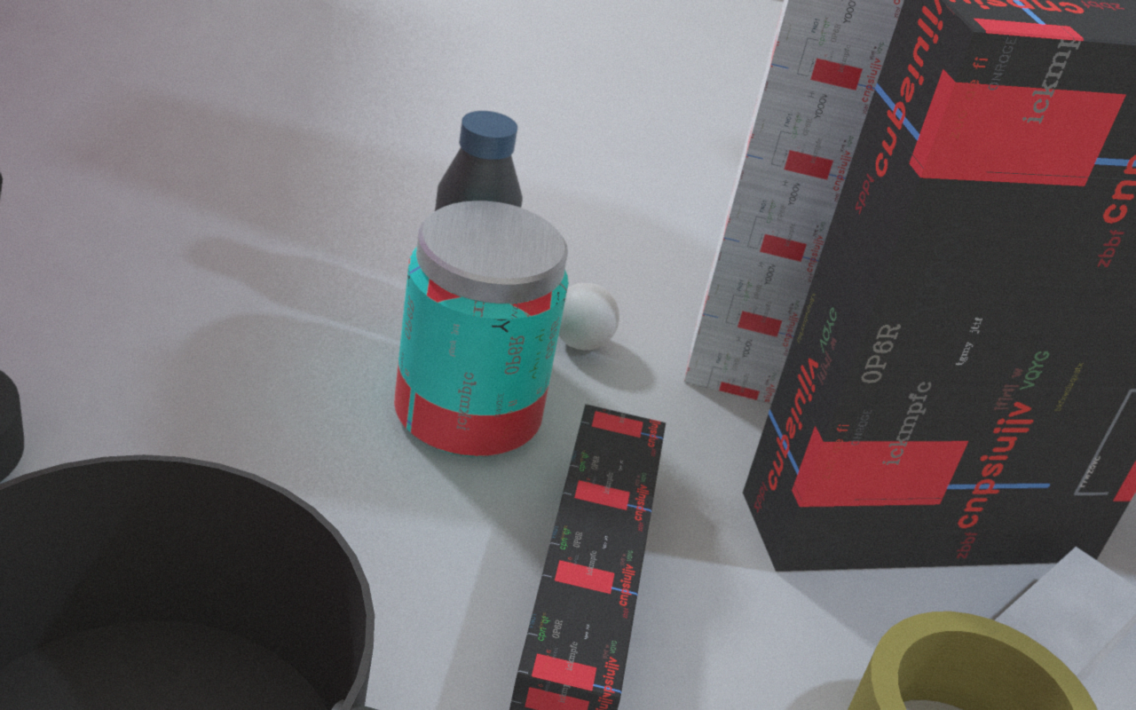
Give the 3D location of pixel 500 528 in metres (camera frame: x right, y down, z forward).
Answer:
(-0.034, 0.086, 0.643)

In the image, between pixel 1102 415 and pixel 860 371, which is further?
pixel 1102 415

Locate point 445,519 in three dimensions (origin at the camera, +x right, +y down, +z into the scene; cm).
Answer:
(-6.0, 8.2, 64.1)

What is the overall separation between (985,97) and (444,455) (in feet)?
1.072

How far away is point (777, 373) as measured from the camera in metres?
0.747

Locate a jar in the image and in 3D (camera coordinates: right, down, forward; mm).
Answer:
[480, 327], at (-42, -13, 624)

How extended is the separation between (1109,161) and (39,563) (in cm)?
46.0

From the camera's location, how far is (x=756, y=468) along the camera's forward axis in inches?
26.53

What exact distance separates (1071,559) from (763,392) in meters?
0.192

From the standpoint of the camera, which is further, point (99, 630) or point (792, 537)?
point (792, 537)

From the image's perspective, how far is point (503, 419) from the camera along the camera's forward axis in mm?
663

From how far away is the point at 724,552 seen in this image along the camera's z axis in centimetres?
65.5

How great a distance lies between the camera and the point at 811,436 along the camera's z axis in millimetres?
610

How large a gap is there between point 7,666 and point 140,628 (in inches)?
2.11

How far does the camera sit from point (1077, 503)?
661 millimetres

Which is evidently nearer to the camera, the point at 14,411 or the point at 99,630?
the point at 99,630

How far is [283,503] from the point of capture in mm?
506

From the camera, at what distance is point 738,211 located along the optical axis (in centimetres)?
69.3
